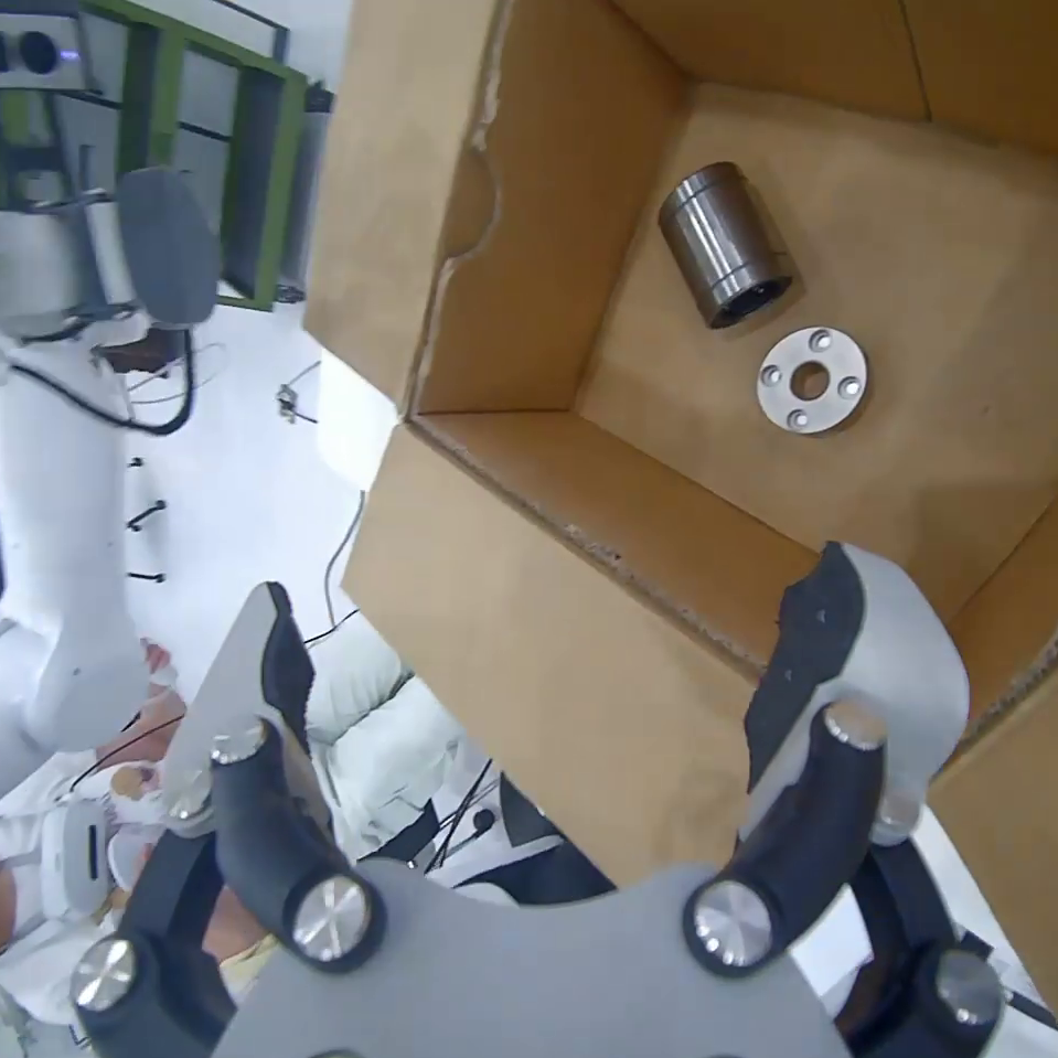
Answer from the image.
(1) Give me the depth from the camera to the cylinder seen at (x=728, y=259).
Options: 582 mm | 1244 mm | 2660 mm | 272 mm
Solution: 272 mm
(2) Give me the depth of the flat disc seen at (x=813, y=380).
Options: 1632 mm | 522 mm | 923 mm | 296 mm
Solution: 296 mm
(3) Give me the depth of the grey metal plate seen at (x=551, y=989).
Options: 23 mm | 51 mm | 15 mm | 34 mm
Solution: 51 mm
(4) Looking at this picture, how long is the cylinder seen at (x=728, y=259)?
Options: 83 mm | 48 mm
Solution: 83 mm
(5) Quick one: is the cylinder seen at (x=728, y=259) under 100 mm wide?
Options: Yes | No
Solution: Yes
